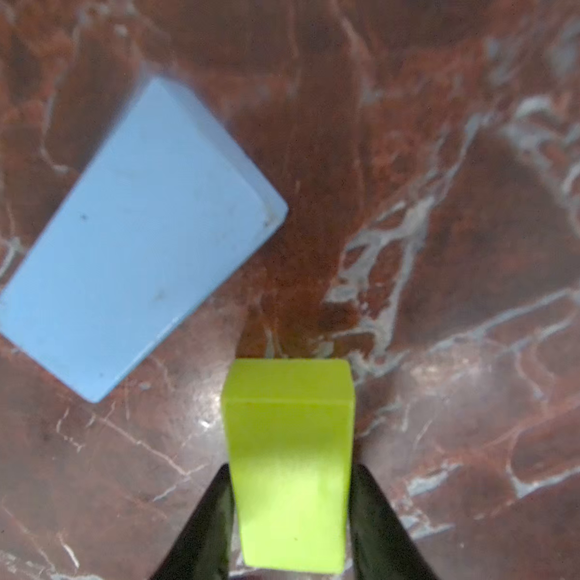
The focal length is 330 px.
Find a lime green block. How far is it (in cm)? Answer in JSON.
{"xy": [287, 401], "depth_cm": 7.2}
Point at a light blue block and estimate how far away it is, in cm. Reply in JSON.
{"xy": [171, 208], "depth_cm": 5.7}
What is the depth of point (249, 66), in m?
0.060
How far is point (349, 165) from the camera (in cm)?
6.6
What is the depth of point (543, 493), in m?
0.097
